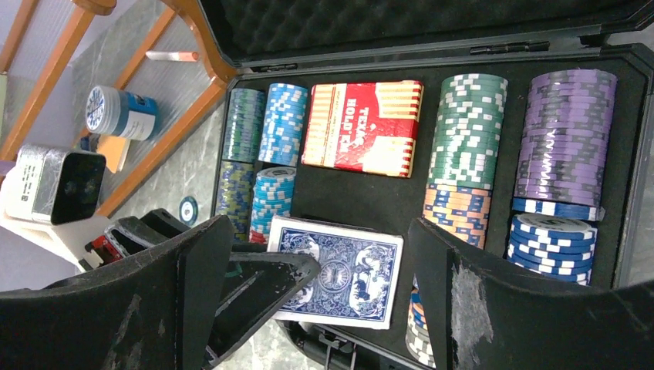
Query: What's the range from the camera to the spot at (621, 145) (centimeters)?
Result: The spot at (621, 145) has a depth from the camera of 16.9 centimeters.
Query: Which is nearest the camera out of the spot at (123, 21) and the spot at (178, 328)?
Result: Comparing the spot at (123, 21) with the spot at (178, 328), the nearer to the camera is the spot at (178, 328).
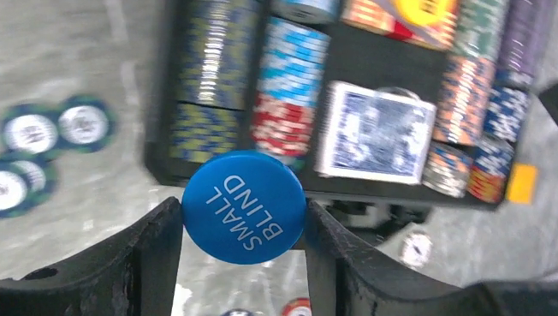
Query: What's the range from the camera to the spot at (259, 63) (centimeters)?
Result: The spot at (259, 63) has a depth from the camera of 24.3 centimeters.
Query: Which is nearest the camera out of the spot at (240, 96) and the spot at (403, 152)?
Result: Comparing the spot at (240, 96) with the spot at (403, 152), the nearer to the camera is the spot at (240, 96).
